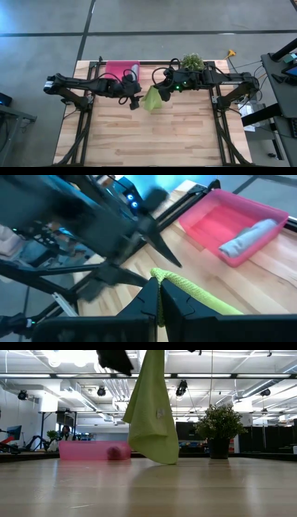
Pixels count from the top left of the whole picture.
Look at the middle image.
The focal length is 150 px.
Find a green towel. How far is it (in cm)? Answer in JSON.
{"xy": [159, 275], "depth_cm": 10.4}
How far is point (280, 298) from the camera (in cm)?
35.5
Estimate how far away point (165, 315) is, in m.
0.088
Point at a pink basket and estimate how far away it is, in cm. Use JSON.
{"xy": [209, 219], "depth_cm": 57.1}
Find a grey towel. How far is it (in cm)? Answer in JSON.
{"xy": [253, 235], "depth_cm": 41.1}
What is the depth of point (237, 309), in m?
0.380
